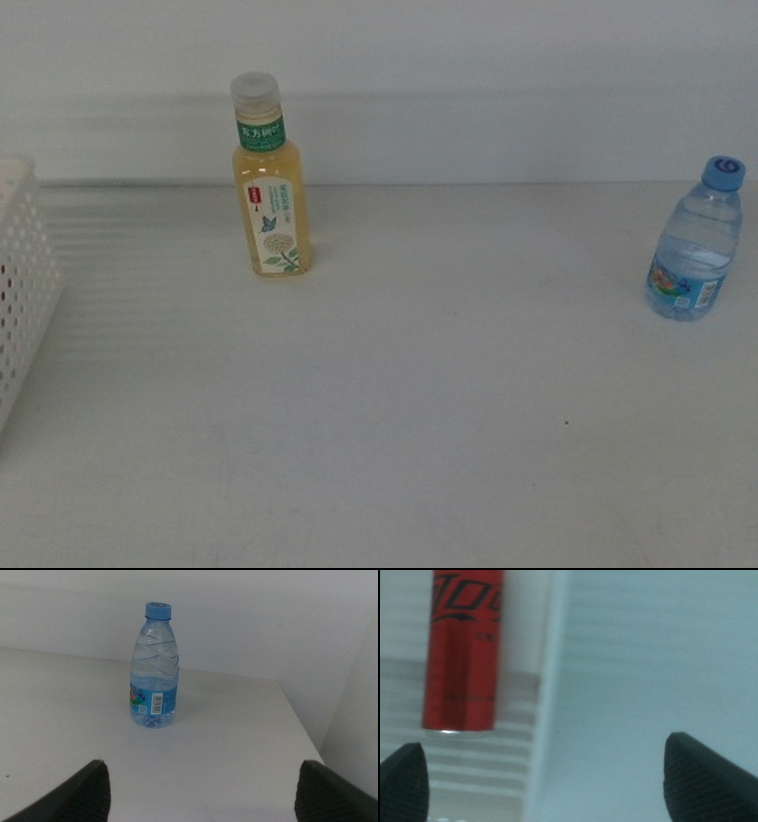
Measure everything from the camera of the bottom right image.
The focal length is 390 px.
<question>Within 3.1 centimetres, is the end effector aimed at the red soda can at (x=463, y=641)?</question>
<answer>Nope.</answer>
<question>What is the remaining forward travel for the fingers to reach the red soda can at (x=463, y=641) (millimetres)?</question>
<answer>Close to 170 millimetres.</answer>
